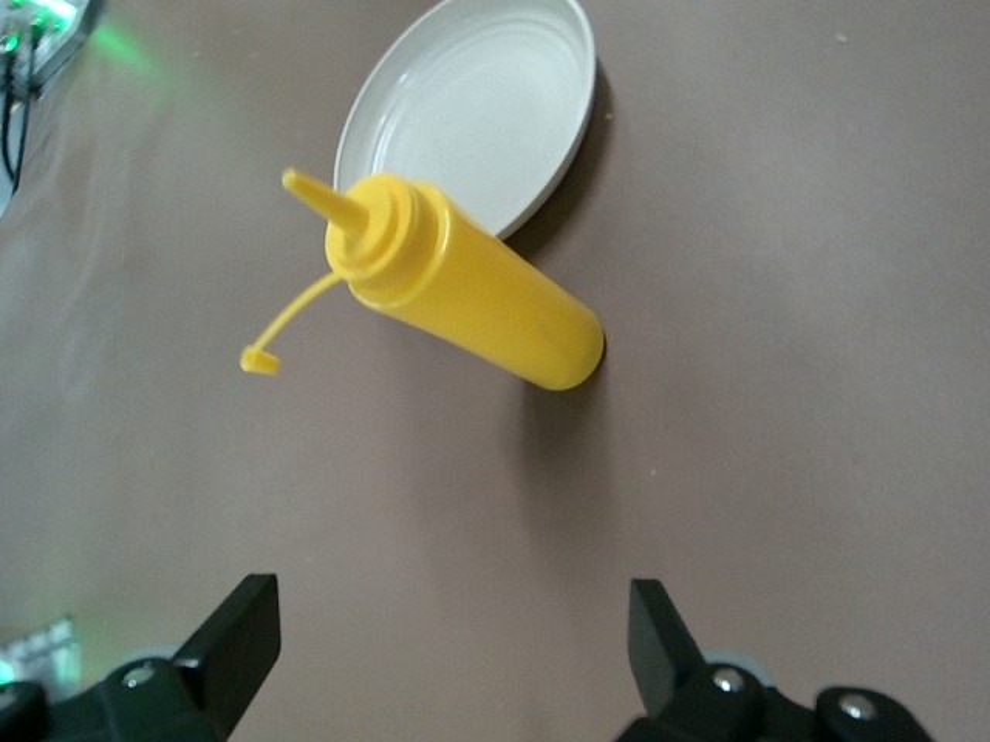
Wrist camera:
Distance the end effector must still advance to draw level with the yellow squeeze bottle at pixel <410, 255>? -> 38 mm in the pointing direction.
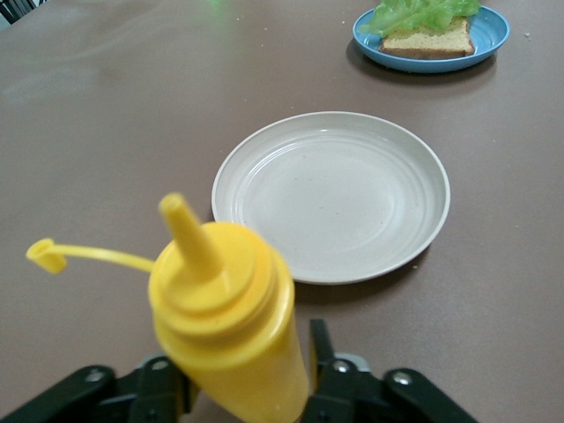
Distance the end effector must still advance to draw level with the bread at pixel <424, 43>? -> 300 mm in the pointing direction.
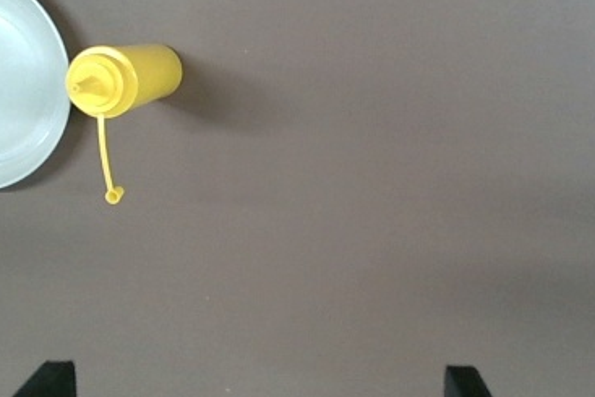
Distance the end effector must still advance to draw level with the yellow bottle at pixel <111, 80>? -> 251 mm in the pointing direction.
